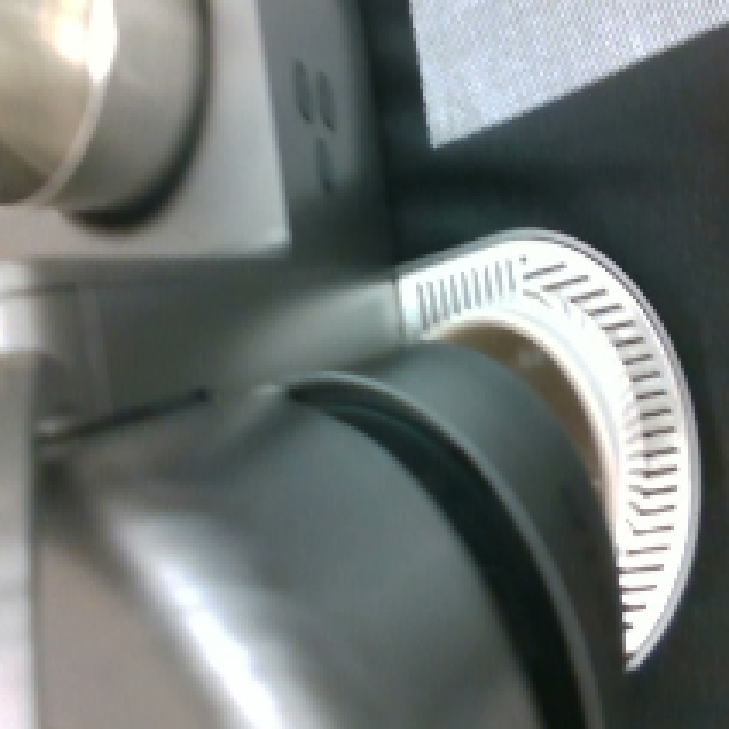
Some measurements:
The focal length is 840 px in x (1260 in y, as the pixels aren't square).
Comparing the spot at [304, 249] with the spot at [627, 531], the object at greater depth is the spot at [627, 531].
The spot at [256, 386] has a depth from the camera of 11.1 in.
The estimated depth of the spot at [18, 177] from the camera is 14.0 in.
